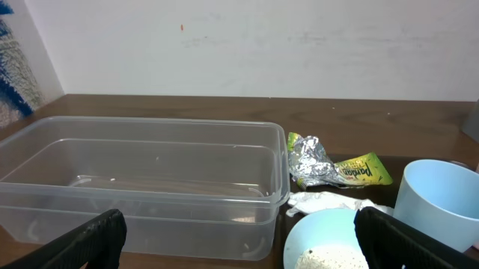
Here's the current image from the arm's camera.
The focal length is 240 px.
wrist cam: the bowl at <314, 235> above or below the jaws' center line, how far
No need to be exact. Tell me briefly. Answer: Should be 0.13 m down.
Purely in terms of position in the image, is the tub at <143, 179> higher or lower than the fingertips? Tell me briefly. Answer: The tub at <143, 179> is higher in the image.
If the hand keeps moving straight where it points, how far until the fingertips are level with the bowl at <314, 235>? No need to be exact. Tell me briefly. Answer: Roughly 0.10 m.
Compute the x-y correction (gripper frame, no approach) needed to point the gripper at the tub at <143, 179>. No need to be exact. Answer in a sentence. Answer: You'd move 0.14 m to the left and 0.15 m down.
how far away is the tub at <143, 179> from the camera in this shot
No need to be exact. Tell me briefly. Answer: 0.36 m or so.
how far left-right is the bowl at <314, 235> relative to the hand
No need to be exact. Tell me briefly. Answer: 0.07 m to the right or so.
